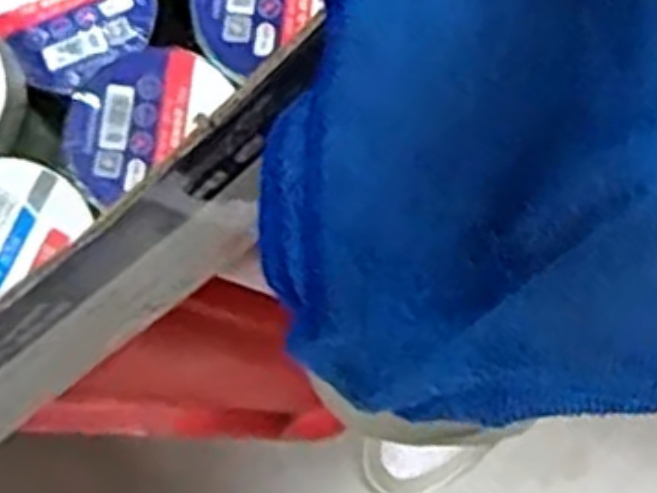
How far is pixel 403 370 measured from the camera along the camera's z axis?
267 mm

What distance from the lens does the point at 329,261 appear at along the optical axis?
263mm

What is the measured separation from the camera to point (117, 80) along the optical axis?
42.2cm

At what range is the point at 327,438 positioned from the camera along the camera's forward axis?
0.941 metres

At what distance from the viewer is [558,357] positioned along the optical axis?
9.69 inches

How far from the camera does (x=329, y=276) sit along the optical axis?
26.4 centimetres

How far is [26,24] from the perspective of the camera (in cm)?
44.8

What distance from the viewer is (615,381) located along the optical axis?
0.786 feet
